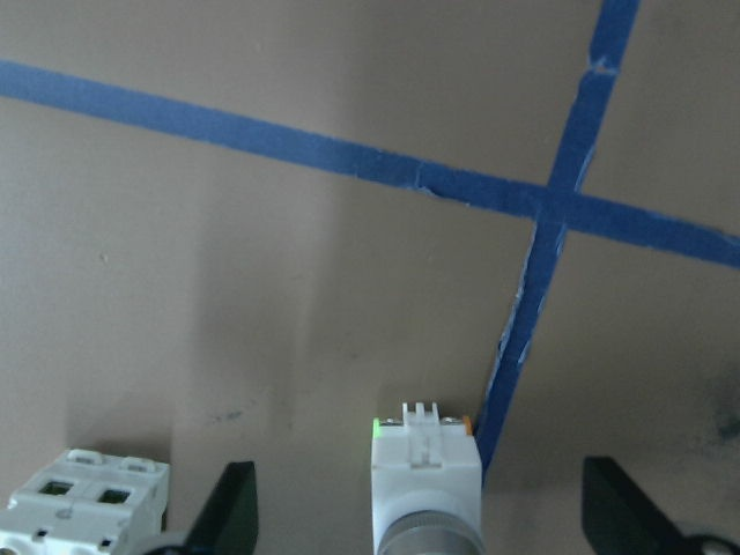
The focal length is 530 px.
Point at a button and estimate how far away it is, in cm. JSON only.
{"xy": [424, 468], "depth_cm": 14.3}
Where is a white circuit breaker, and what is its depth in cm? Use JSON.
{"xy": [81, 501], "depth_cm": 15.6}
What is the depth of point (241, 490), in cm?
12.8
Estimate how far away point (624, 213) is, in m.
0.160
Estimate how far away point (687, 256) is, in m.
0.163
